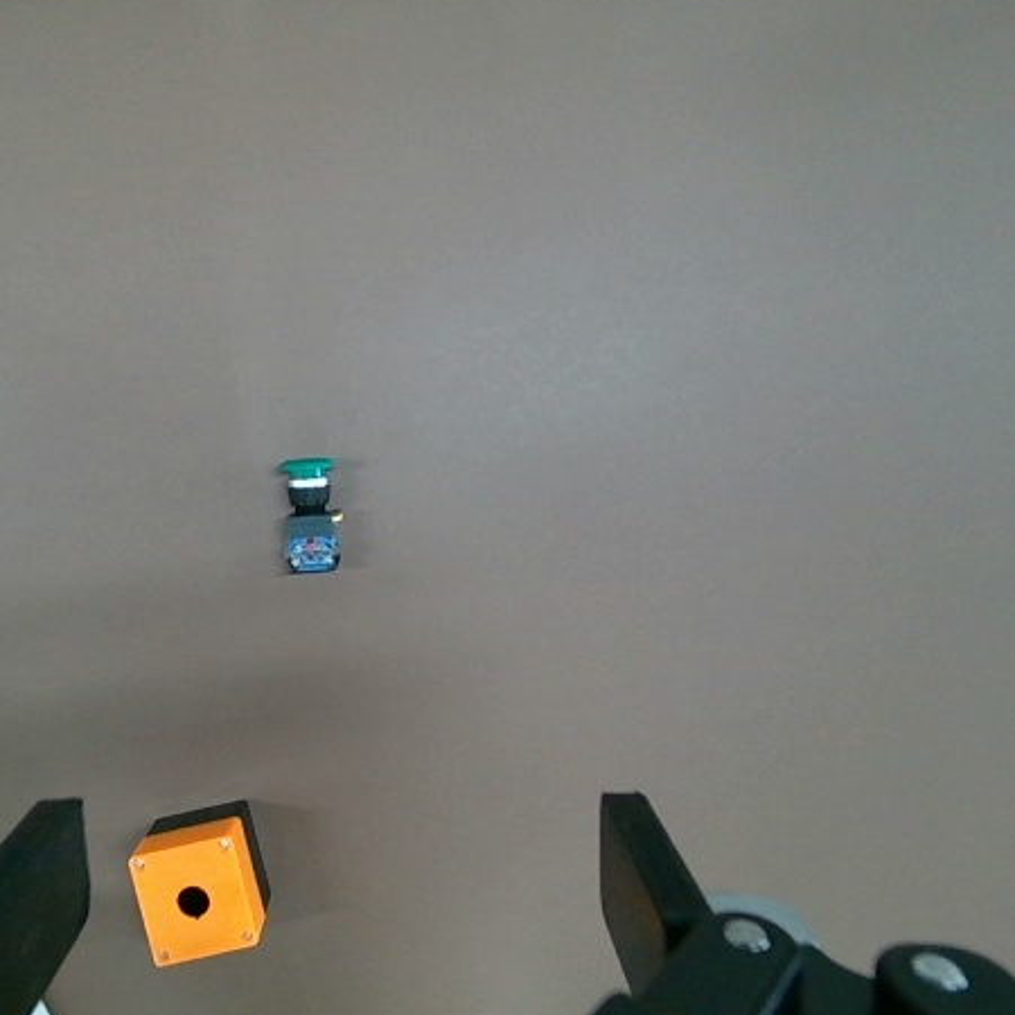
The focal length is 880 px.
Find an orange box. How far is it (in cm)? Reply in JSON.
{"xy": [199, 878], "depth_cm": 58.5}
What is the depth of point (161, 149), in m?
0.619
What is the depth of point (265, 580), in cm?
63.5
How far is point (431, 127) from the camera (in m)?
0.617
